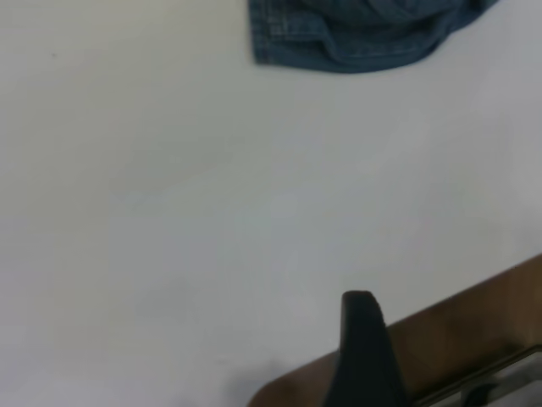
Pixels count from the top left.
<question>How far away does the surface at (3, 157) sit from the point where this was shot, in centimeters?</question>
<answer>51.7 cm.</answer>
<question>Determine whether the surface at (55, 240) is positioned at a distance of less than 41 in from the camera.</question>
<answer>Yes.</answer>
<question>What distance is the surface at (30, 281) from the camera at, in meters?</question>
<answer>Approximately 0.476 m.</answer>
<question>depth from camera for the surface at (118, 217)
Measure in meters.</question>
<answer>It's 0.495 m away.</answer>
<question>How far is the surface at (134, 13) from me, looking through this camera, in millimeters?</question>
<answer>The surface at (134, 13) sits about 576 mm away.</answer>
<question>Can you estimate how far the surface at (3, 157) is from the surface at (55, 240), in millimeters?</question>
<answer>106 mm or so.</answer>
